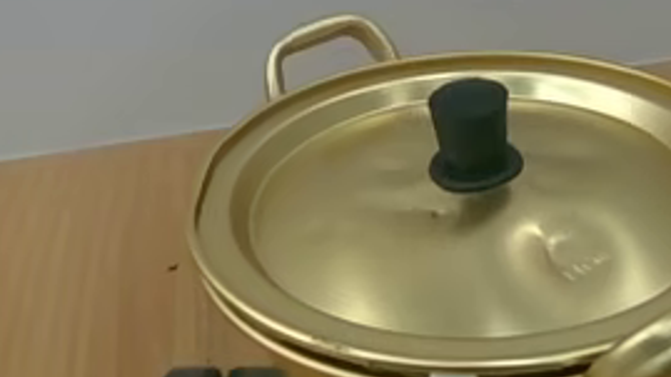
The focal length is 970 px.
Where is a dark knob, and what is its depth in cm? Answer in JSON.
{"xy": [475, 158], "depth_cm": 27.8}
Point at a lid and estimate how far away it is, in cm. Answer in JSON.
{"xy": [475, 213], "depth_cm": 27.1}
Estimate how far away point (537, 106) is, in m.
0.333
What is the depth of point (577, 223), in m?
0.264
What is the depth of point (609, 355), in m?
0.212
